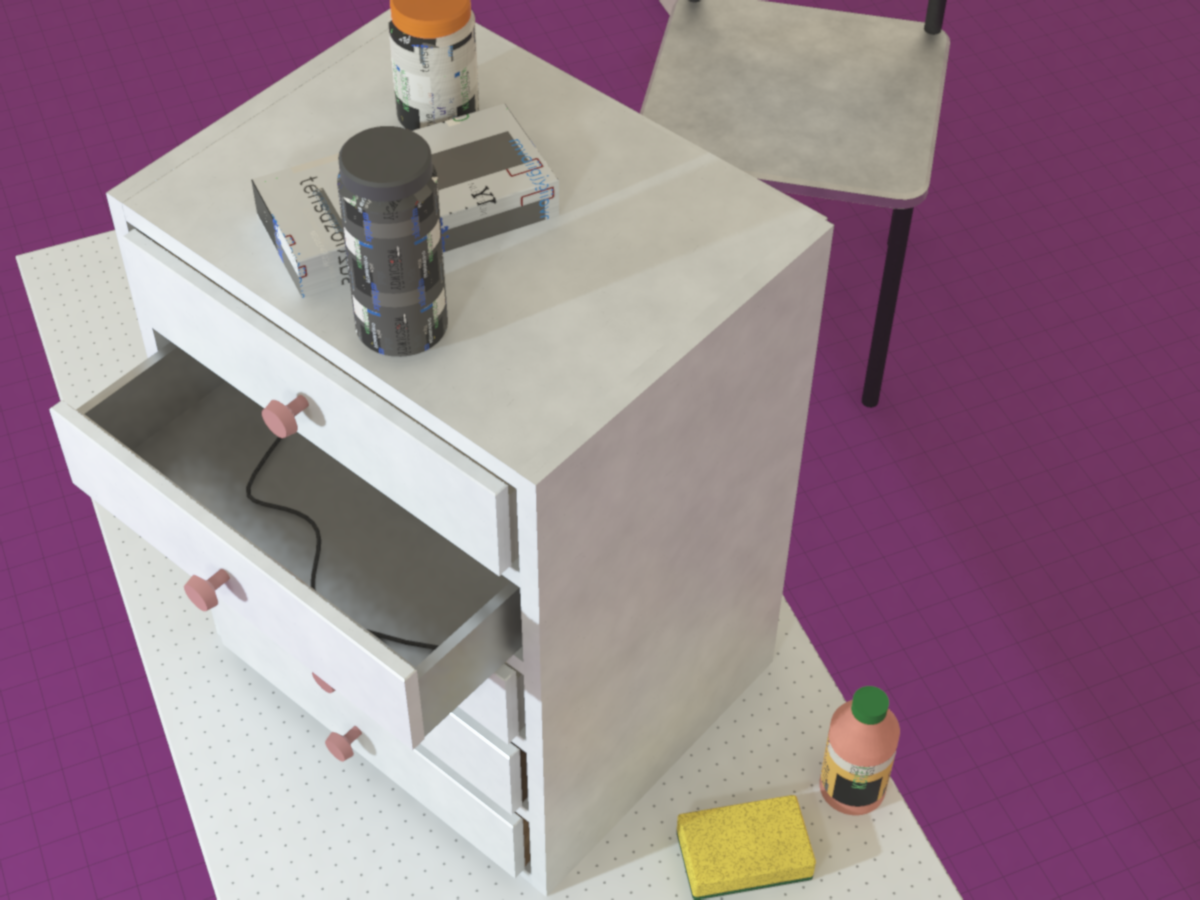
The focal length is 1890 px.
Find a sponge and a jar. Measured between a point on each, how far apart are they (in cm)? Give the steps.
Sponge: at (745, 847), depth ~ 159.5 cm
Jar: at (393, 240), depth ~ 116.3 cm
Gap across the image ~ 52.8 cm
Depth gap = 159.5 - 116.3 = 43.2 cm
Distance = sqrt(gap across the image**2 + depth gap**2) = sqrt(52.8**2 + 43.2**2) = 68.2 cm
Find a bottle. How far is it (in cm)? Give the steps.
Location: (859, 753)
Edges: (826, 743), (893, 757)
Size in pixels = sqrt((893 - 826)**2 + (757 - 743)**2) = 68 px
True size ~ 5.7 cm
Distance from the camera = focal length * true size / size in pixels = 1890 * 5.7 / 68 = 158.4 cm
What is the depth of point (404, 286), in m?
1.194
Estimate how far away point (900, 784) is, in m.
2.610
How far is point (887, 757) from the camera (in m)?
1.587
